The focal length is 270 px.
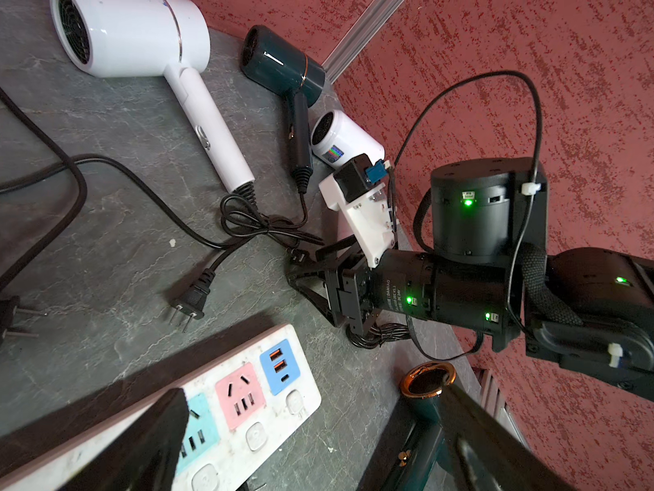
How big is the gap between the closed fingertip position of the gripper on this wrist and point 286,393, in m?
0.163

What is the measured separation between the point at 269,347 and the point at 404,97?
1.822 feet

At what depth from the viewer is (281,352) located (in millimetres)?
250

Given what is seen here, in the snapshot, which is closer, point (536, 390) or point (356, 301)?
point (356, 301)

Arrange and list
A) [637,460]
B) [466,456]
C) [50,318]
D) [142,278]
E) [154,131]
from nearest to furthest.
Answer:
[466,456] < [50,318] < [142,278] < [154,131] < [637,460]

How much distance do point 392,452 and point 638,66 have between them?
0.594 meters

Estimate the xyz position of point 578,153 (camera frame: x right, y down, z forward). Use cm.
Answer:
(40.2, -13.8, 46.2)

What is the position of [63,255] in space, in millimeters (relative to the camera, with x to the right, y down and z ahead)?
(-189, 6, 188)

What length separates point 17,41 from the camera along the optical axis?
0.700 ft

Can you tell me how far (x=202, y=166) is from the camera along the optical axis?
0.972ft

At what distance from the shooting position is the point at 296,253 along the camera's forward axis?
342 mm

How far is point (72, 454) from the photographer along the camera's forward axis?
13.8 centimetres

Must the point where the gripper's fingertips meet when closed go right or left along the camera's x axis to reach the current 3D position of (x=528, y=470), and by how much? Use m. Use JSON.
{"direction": "right", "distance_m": 0.049}

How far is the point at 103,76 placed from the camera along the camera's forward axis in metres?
0.241

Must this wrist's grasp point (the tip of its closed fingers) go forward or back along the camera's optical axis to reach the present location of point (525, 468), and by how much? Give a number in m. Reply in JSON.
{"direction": "back", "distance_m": 0.031}

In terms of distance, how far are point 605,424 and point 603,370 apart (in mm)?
543

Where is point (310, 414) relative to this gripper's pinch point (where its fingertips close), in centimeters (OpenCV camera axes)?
(-1.1, 9.1, 15.2)

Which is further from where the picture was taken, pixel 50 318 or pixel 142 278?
pixel 142 278

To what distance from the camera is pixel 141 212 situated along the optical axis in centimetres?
23.6

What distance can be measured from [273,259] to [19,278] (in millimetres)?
204

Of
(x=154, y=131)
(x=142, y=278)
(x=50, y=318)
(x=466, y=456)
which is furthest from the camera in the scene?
(x=154, y=131)

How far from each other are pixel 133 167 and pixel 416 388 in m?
0.408

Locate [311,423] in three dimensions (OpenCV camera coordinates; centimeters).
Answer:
(-1.7, 16.8, 27.8)

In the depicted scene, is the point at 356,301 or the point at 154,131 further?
the point at 154,131

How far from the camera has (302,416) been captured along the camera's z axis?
9.49 inches

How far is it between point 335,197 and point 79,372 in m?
0.221

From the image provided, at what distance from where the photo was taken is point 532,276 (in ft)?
0.633
